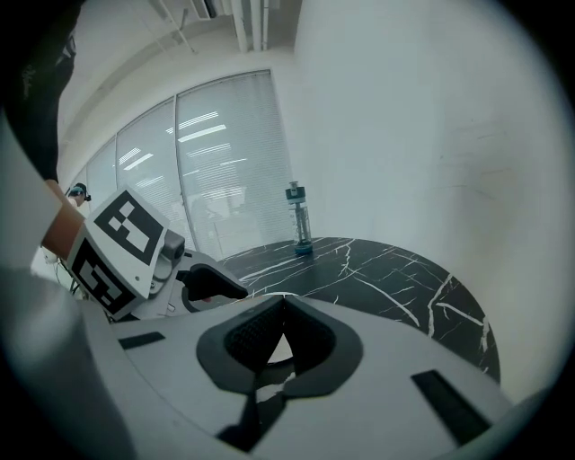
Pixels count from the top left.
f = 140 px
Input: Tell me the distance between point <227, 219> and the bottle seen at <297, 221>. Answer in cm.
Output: That's roughly 95.6 centimetres.
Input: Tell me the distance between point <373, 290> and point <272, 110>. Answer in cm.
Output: That's roughly 155.4 centimetres.
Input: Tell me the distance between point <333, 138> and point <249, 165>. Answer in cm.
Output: That's roughly 75.8 centimetres.
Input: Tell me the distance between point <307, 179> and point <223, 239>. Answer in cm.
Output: That's roughly 98.8 centimetres.
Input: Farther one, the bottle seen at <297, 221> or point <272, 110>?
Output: Point <272, 110>, by depth.
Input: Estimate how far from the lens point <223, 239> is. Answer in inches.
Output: Depth: 49.1 inches.
